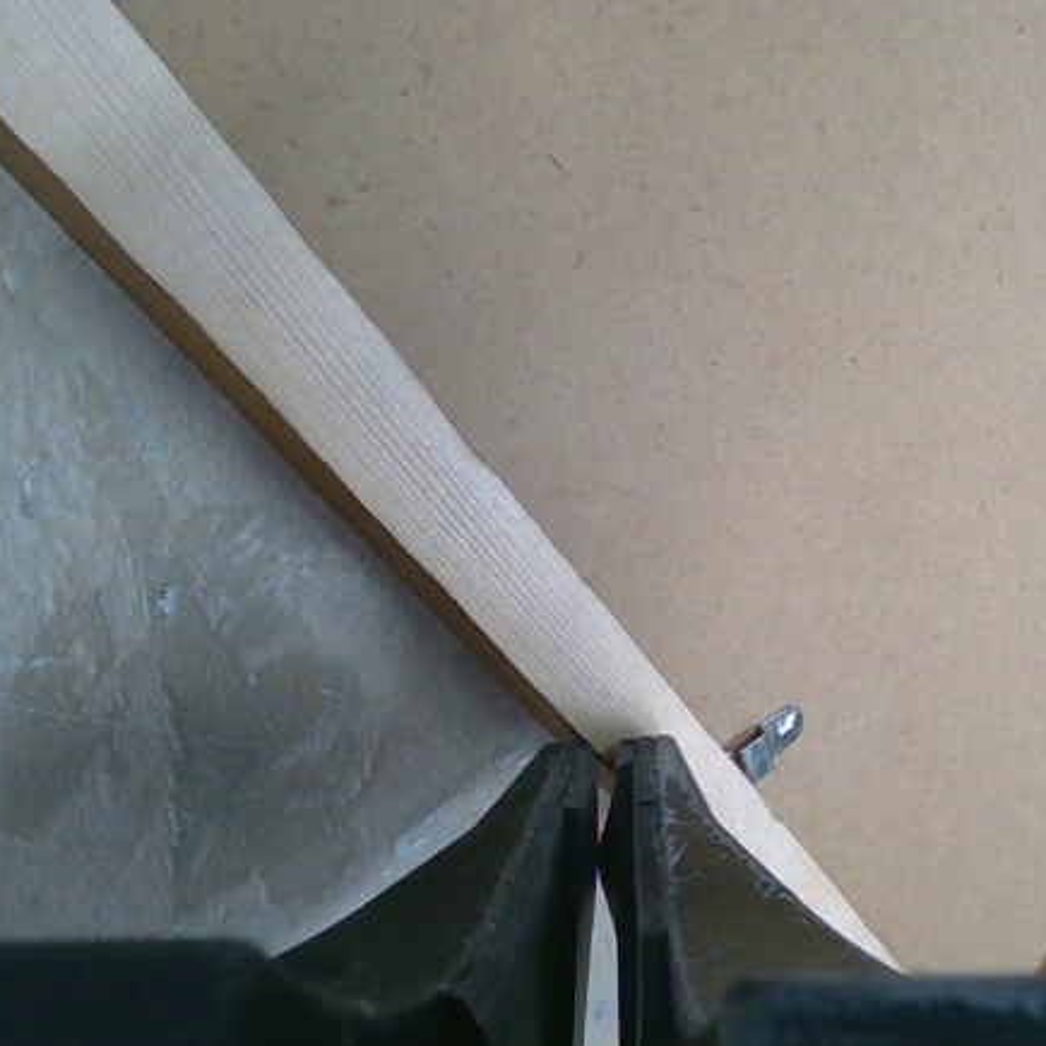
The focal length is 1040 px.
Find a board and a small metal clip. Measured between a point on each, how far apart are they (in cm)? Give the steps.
Board: at (907, 306), depth ≈ 17.7 cm
Small metal clip: at (780, 727), depth ≈ 18.0 cm
Gap across the image ≈ 7.6 cm
Depth gap = 18.0 - 17.7 = 0.3 cm
Straight-line distance = √(gap across the image² + depth gap²) = √(7.6² + 0.3²) = 7.6 cm
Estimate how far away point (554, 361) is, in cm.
14.0
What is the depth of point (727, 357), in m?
0.16
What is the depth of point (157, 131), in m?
0.10
